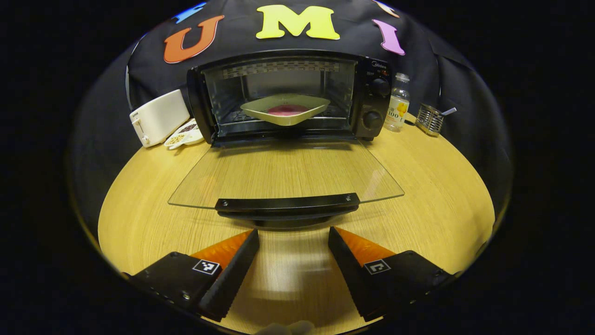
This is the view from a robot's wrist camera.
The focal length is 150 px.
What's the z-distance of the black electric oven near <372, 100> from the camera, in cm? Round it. 19 cm.
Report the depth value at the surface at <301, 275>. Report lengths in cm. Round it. 10 cm.
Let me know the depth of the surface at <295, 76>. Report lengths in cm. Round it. 34 cm.
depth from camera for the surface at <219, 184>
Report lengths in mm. 193 mm.
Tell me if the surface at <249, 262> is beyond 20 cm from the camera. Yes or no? No.
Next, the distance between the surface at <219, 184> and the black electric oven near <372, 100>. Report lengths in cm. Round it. 28 cm.
